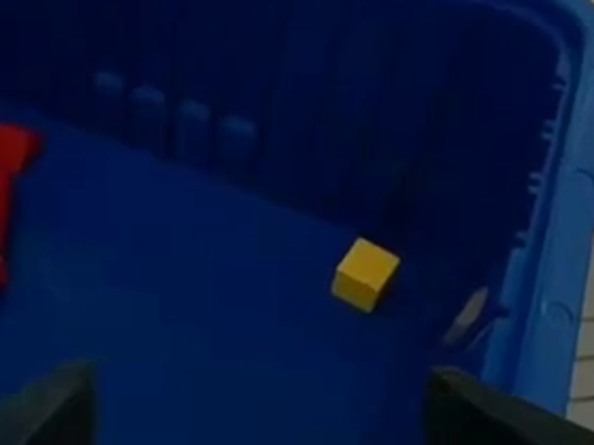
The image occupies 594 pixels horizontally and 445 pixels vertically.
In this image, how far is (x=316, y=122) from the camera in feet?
1.43

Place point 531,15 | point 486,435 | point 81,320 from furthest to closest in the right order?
point 81,320 > point 531,15 > point 486,435

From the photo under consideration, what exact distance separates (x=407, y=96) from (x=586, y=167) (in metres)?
0.14

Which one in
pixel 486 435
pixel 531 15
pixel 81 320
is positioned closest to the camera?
pixel 486 435

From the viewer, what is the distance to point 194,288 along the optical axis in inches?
17.38

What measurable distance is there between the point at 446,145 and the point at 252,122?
121 mm

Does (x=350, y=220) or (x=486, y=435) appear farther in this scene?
(x=350, y=220)

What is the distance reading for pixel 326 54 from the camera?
0.40m

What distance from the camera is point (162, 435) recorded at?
382 millimetres

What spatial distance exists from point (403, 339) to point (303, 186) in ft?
0.39

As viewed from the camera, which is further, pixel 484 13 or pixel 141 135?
pixel 141 135

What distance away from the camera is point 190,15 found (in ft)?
1.34

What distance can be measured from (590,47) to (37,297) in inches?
12.93

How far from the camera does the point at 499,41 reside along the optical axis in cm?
36.1

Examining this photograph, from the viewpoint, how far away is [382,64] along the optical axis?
39.5 cm

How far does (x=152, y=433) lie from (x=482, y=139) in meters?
0.24

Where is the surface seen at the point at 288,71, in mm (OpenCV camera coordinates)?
(-7, -89, 417)

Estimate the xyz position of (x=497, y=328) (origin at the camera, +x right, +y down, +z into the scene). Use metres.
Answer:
(0.065, 0.036, 0.240)

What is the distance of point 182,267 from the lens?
0.45 m

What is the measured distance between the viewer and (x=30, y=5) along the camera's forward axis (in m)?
0.45

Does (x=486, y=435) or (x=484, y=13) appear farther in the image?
(x=484, y=13)

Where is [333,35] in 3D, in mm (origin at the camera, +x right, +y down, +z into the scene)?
(18, -102, 392)

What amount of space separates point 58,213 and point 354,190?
20.0 cm
